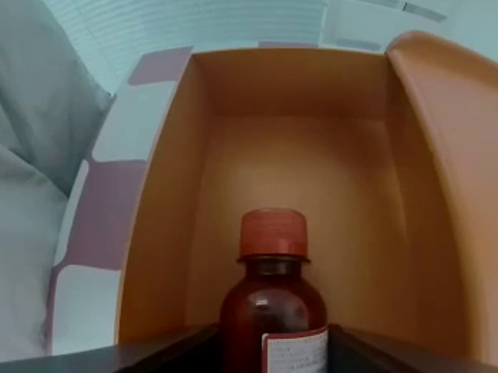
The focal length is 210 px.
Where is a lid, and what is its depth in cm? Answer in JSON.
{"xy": [266, 231], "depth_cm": 8.8}
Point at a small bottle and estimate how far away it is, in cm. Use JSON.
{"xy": [272, 313], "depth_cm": 7.8}
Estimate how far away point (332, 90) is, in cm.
11.9
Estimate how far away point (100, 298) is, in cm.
11.2
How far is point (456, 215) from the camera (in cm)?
6.8
